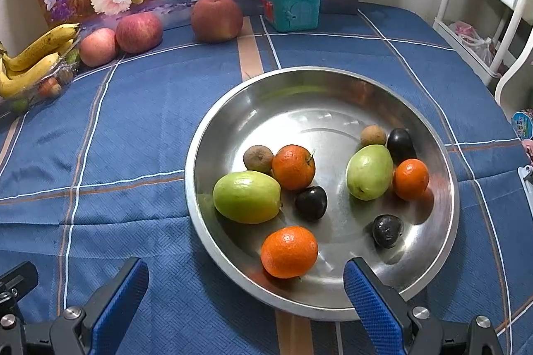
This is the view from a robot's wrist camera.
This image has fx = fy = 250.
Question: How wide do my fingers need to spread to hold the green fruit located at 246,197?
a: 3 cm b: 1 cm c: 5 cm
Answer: c

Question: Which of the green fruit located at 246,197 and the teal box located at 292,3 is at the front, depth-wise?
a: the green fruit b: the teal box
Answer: a

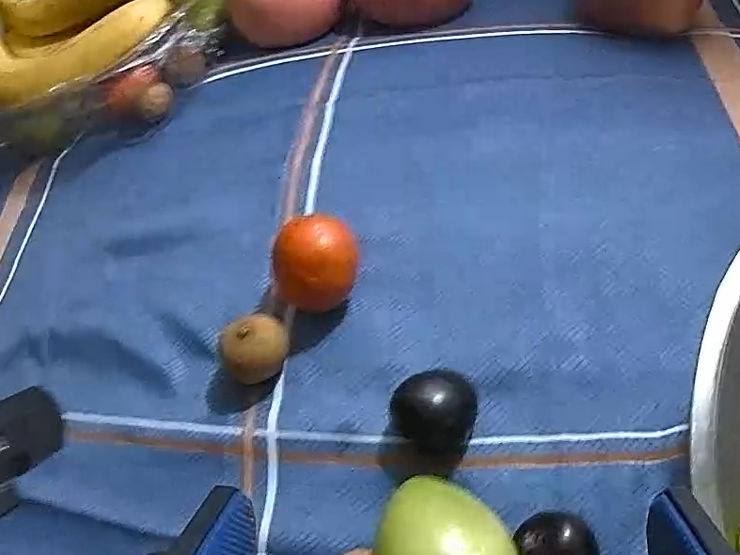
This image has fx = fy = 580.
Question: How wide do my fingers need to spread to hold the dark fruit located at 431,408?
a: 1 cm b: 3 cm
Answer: b

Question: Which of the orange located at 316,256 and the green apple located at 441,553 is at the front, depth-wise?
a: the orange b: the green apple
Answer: b

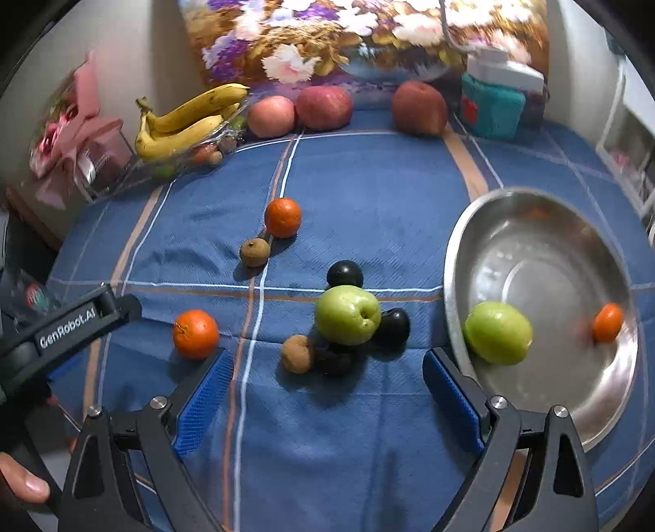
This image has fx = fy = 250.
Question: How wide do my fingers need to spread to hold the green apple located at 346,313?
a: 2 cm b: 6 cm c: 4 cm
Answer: c

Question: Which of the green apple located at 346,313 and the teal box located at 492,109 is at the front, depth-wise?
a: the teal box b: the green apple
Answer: b

